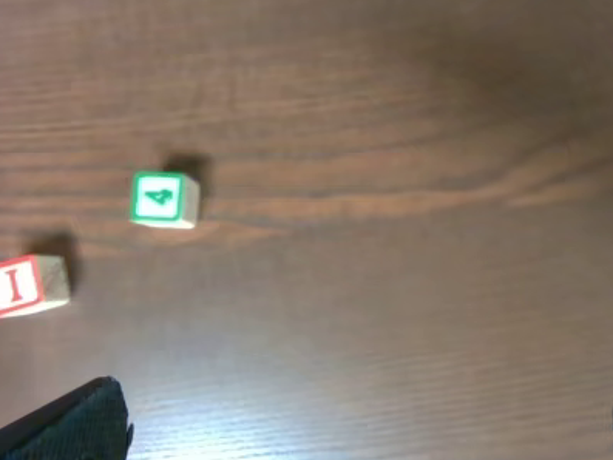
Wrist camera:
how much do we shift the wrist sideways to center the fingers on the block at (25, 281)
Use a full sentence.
The sideways correction needed to align the end effector with the block at (25, 281) is 0.196 m left.
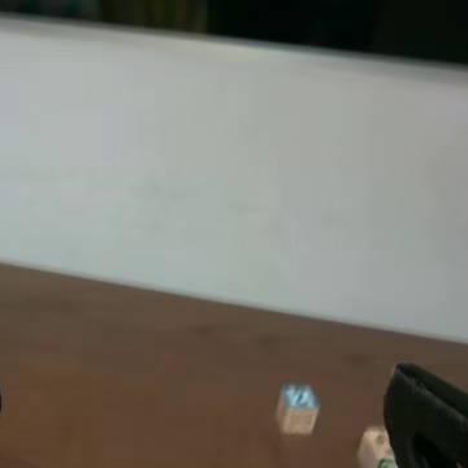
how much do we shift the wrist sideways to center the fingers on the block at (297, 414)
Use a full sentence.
The sideways correction needed to align the end effector with the block at (297, 414) is 0.102 m right.
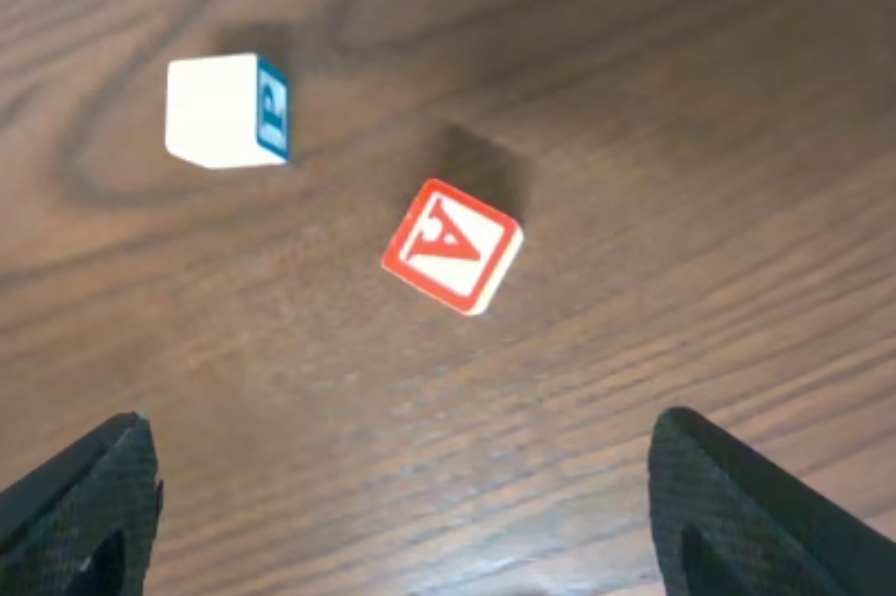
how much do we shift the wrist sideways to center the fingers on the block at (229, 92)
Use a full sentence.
The sideways correction needed to align the end effector with the block at (229, 92) is 0.053 m left.
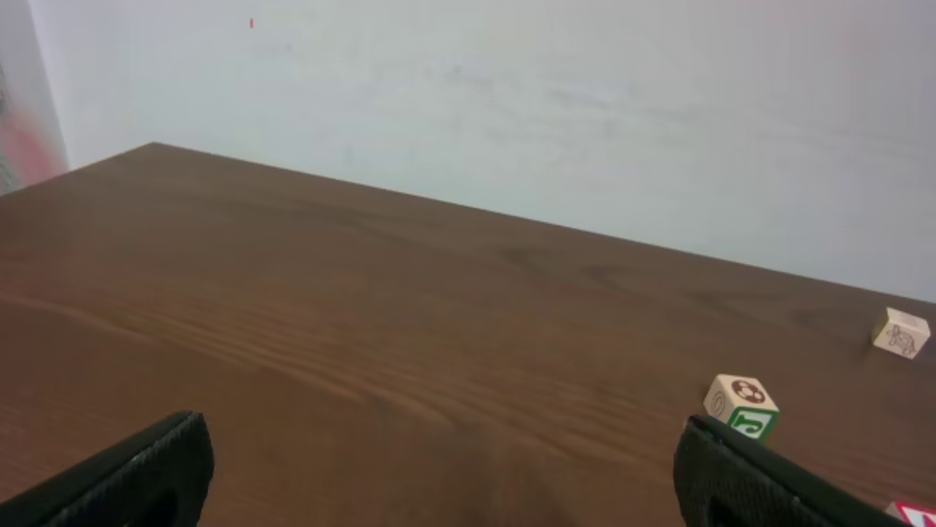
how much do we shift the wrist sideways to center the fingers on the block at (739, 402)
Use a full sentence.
The sideways correction needed to align the end effector with the block at (739, 402) is 0.196 m right.
